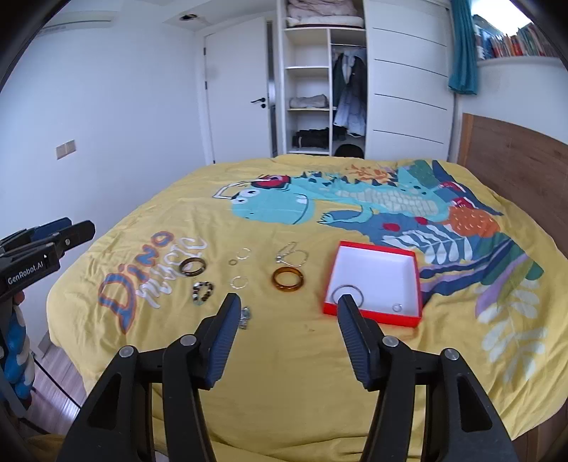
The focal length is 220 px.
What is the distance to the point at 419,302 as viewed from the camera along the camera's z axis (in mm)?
389

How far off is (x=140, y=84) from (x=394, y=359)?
7.512 ft

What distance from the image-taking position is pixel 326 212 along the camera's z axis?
75.2cm

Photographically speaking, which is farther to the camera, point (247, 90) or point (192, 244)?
point (247, 90)

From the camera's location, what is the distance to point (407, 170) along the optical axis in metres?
1.08

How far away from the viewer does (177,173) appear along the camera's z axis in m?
2.04

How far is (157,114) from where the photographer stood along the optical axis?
1.55 meters

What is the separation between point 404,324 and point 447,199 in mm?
685

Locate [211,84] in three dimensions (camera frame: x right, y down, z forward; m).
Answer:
(-0.884, -1.797, 1.899)

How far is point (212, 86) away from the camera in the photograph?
191.4 cm

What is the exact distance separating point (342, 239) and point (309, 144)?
142.2 centimetres

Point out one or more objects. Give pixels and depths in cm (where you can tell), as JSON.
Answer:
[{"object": "thin silver bangle", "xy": [361, 294]}, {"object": "soft duvet", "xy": [284, 355], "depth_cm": 35.1}, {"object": "small ring", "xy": [397, 308]}]

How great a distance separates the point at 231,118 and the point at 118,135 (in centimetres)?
124.3

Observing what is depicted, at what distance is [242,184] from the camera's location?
1029 mm

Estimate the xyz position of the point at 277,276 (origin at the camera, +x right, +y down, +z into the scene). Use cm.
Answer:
(-2.7, 8.1, 51.9)

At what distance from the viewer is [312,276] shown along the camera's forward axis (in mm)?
512

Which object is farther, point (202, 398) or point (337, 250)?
point (337, 250)

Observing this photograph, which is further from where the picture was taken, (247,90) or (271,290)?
(247,90)
